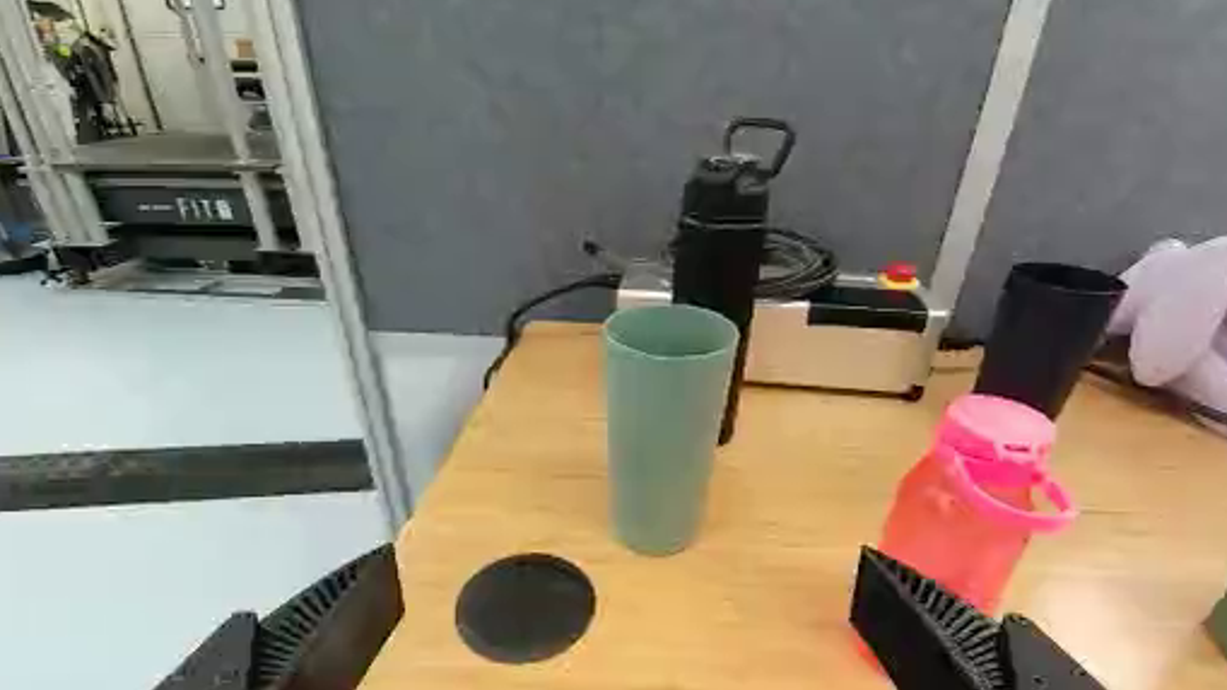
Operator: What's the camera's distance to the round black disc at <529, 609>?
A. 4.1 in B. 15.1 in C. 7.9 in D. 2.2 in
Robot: B. 15.1 in
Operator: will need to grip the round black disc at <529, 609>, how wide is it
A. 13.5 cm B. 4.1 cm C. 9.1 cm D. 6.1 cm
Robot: C. 9.1 cm
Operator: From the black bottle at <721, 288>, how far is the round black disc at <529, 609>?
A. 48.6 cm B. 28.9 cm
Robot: B. 28.9 cm
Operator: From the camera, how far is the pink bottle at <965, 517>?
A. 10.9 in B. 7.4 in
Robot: A. 10.9 in
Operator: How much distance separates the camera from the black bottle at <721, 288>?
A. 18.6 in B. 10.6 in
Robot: A. 18.6 in
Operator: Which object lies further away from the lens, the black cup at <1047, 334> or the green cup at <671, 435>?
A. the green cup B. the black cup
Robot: B. the black cup
